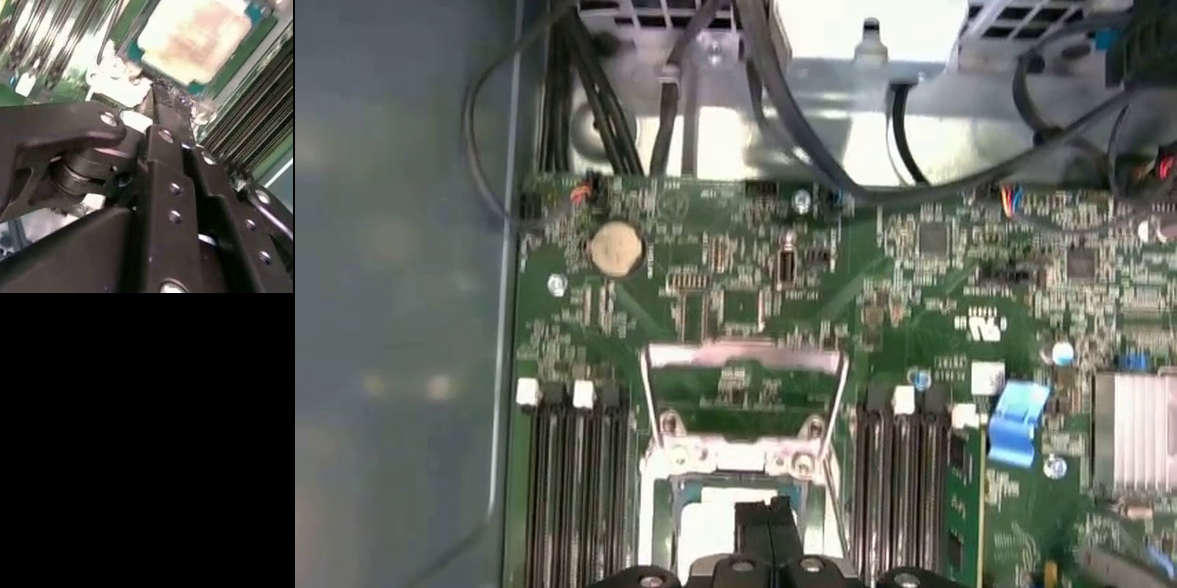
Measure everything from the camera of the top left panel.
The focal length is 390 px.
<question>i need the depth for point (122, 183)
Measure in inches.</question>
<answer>4.5 in</answer>
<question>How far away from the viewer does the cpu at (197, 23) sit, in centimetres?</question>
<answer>18.0 cm</answer>
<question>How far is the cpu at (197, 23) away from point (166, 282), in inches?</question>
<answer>5.6 in</answer>
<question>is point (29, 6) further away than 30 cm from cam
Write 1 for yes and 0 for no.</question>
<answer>0</answer>
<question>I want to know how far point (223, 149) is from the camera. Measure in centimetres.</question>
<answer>22.6 cm</answer>
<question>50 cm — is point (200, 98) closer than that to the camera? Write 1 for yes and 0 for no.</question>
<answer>1</answer>
